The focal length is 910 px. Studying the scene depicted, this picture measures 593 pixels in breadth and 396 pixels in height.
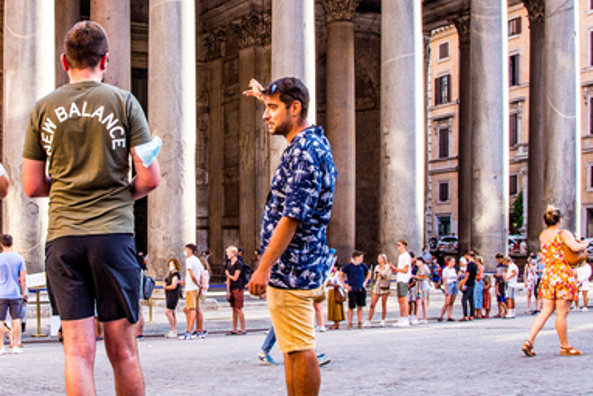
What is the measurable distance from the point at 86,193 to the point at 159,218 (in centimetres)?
1482

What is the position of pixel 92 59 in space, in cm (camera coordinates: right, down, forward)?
(-104, -71, 453)

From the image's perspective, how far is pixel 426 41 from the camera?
37054 millimetres

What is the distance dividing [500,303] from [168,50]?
983 centimetres

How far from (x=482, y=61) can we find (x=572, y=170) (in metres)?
4.60

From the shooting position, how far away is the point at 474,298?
21.2 metres

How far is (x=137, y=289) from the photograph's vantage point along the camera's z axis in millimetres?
4389

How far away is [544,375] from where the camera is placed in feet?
29.0

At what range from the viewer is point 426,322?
2054 cm

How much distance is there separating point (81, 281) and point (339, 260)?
23619 mm

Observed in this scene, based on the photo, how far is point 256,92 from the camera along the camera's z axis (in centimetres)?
552

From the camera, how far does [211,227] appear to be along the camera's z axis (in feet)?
108

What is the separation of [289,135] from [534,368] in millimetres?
5086

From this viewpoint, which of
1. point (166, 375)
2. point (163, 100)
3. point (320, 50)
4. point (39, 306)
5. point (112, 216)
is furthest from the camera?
point (320, 50)

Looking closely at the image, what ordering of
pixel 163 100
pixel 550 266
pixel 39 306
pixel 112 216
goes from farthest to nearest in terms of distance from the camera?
pixel 163 100 → pixel 39 306 → pixel 550 266 → pixel 112 216

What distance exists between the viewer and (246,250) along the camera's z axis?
30.1 meters

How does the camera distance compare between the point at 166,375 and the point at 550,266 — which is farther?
the point at 550,266

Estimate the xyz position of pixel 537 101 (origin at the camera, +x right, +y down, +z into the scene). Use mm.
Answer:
(8348, -3389, 32502)

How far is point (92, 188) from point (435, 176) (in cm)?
5629

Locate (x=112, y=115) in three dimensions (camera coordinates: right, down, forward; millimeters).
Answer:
(-904, -403, 4384)

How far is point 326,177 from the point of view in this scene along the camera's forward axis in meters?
5.17

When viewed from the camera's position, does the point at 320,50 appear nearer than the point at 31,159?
No

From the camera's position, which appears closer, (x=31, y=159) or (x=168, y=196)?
(x=31, y=159)
